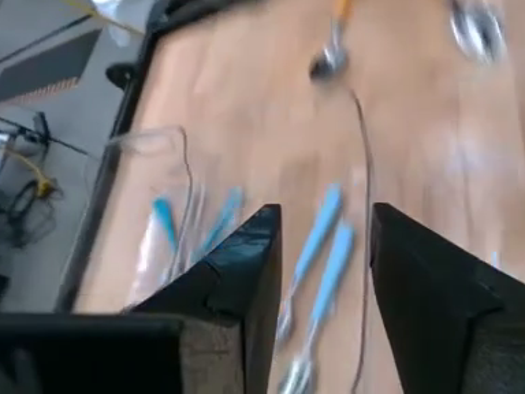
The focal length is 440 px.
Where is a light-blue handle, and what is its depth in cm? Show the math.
Position in the image: (342, 245)
Endpoints: (318, 323), (348, 226)
Size in pixels = √((348 − 318)² + (323 − 226)²) = 102 px
True size ≈ 8.8 cm
Depth = focal length × true size ÷ size in pixels = 440 × 8.8 ÷ 102 = 38.0 cm
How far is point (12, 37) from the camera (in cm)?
403.9
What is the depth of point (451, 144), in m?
0.389
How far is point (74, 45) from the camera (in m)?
3.406
